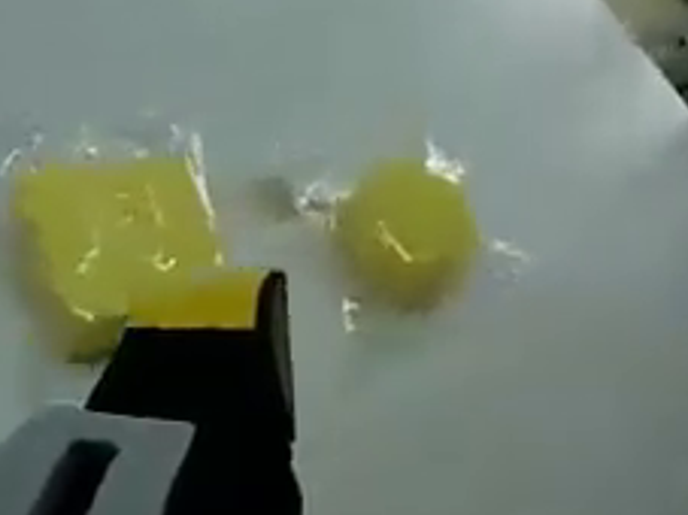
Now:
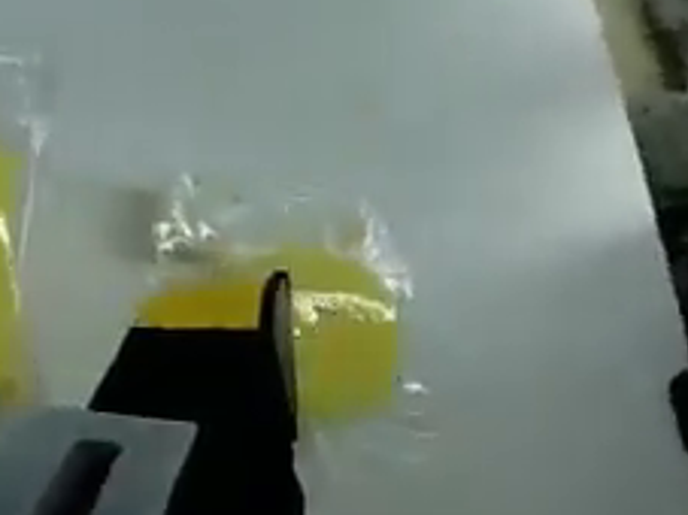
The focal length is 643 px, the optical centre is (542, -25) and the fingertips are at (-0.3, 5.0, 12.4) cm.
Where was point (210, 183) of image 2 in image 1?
[315, 159]
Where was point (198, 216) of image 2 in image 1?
[314, 182]
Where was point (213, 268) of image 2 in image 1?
[334, 212]
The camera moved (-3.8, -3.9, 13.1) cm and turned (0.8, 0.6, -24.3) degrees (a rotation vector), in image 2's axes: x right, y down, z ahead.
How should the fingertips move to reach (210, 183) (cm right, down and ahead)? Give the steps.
Match in image 1: (315, 159)
Lens distortion: too large to triangulate
Estimated depth: about 23.8 cm
Right of the camera: about -14.2 cm
Down from the camera: about 8.9 cm
Offset = (right, down, depth) - fingertips = (-14.2, 8.9, 23.8) - (-0.3, 5.0, 12.4) = (-13.9, 3.9, 11.4) cm
Between the fingers? no
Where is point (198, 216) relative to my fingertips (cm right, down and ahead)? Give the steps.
Match in image 1: (314, 182)
Lens distortion: too large to triangulate
Estimated depth: about 22.3 cm
Right of the camera: about -14.1 cm
Down from the camera: about 9.9 cm
Offset = (right, down, depth) - fingertips = (-14.1, 9.9, 22.3) - (-0.3, 5.0, 12.4) = (-13.8, 4.9, 9.9) cm
Between the fingers? no
